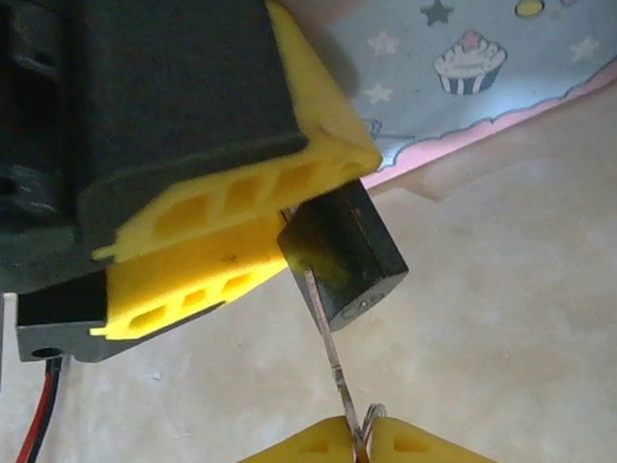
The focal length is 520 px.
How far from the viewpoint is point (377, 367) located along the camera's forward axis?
0.14 m

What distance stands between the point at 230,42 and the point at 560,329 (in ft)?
0.30

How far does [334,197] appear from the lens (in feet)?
0.32

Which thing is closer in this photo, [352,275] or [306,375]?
[352,275]

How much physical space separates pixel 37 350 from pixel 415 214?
0.10 metres

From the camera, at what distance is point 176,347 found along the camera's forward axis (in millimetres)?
212

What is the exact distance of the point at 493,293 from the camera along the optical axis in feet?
0.42

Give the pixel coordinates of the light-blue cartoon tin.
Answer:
(512, 49)

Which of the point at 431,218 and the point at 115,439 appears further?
the point at 115,439

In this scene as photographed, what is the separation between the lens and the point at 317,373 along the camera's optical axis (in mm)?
158

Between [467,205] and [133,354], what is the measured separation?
0.526ft

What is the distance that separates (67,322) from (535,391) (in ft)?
0.32

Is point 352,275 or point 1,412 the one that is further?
point 1,412

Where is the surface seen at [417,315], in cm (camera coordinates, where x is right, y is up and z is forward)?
(3.0, -2.4, 14.2)

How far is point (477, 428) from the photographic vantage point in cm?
11.9

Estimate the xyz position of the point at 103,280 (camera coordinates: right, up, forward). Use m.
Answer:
(-0.033, -0.008, 0.086)

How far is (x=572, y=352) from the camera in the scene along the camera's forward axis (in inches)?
4.36

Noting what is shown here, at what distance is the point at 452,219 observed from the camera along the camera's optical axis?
14.6 cm

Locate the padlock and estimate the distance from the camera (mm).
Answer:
(347, 260), 97 mm

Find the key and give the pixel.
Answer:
(338, 372)
